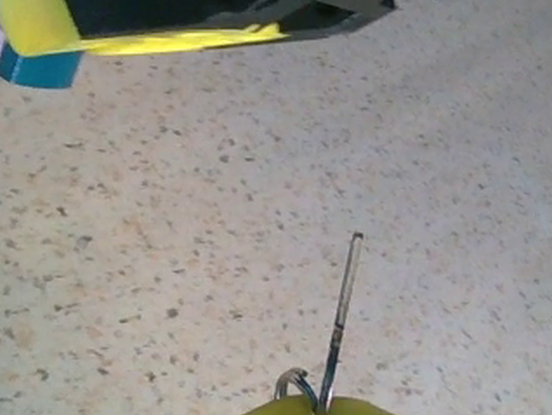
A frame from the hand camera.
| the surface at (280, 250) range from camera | 0.263 m |
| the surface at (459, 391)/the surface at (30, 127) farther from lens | the surface at (459, 391) |
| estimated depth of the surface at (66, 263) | 0.214 m |
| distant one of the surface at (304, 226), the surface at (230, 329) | the surface at (304, 226) |
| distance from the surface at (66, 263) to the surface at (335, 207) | 0.121 m |
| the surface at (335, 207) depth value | 0.291 m |
